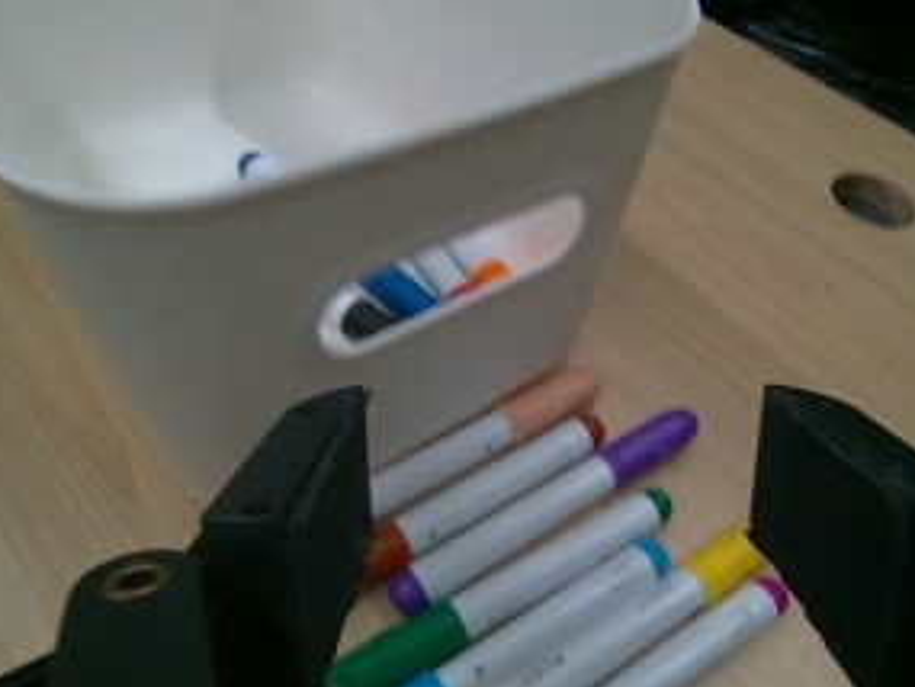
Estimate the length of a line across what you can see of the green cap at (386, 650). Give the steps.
Physical size ≈ 1.5 cm
Endpoints: (378, 634), (403, 679)
Apparent size = √((403 − 378)² + (679 − 634)²) = 51 px
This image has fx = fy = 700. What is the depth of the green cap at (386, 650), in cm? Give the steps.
Distance from the camera = focal length × physical size ÷ apparent size = 700 × 1.5 ÷ 51 = 20.6 cm
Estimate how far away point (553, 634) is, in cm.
21.7
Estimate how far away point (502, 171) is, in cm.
16.0
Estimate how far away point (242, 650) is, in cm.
6.9
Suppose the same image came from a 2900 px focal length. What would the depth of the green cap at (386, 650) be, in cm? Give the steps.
Distance from the camera = focal length × physical size ÷ apparent size = 2900 × 1.5 ÷ 51 = 85.3 cm
